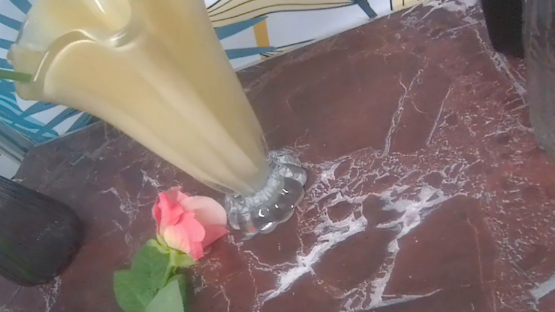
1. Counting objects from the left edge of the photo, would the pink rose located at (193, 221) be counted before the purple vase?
no
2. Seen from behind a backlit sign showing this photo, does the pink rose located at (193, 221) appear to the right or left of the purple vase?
left
